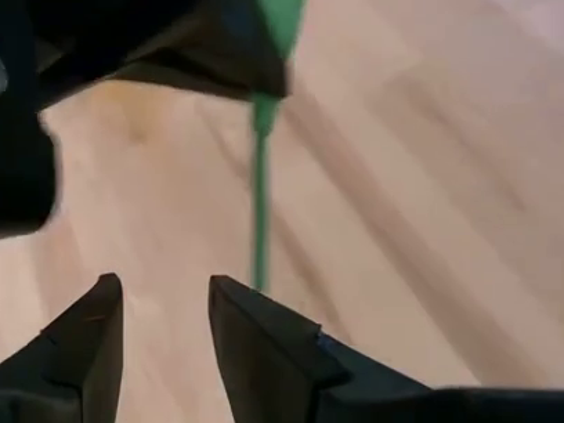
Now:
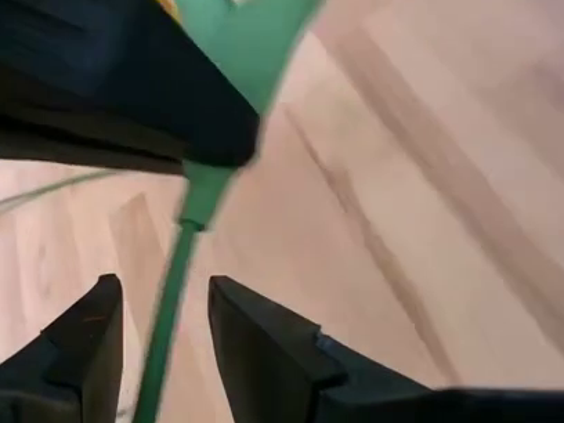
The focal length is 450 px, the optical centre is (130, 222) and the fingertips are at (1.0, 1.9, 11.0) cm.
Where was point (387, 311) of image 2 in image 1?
[293, 289]
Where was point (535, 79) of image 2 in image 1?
[405, 89]
